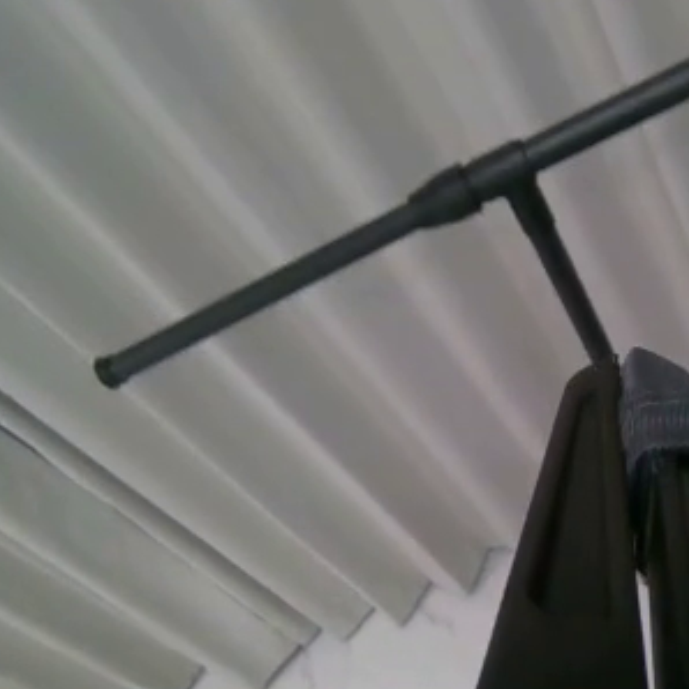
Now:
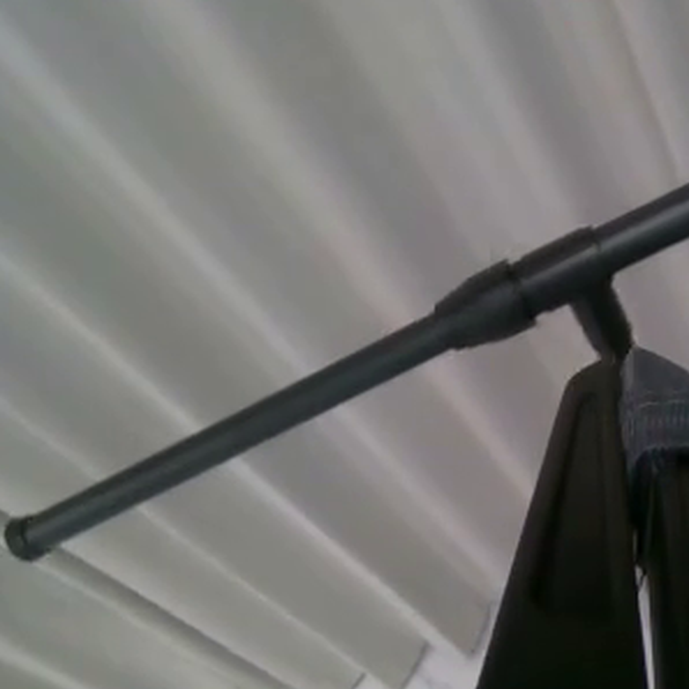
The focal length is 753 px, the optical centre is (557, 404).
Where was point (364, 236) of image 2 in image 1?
[377, 194]
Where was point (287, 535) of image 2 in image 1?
[306, 470]
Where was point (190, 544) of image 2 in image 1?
[220, 473]
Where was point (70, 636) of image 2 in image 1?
[112, 558]
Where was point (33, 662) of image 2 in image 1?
[79, 579]
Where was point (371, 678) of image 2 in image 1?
[380, 612]
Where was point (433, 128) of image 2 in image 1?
[438, 100]
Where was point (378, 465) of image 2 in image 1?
[387, 407]
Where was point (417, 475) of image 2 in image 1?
[422, 416]
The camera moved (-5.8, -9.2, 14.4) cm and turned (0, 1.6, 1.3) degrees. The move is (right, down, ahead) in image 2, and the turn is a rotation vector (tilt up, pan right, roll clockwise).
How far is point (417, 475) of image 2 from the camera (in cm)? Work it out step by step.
Same point in image 1: (422, 416)
Lens distortion: small
Without the rotation = (422, 416) rotated by (0, -1.6, -1.3) degrees = (400, 419)
Parallax in y = 419 − 475 = -56 px
Pixels from centre = 419 − 404 = 15 px
Depth = (focal length × move down − pixels from centre × move ahead) ÷ parallax = (753 × (-9.2) − 15 × 14.4) ÷ (-56) = (-6927.6 − 216) ÷ (-56) = -7143.6 ÷ (-56) = 127.6 cm
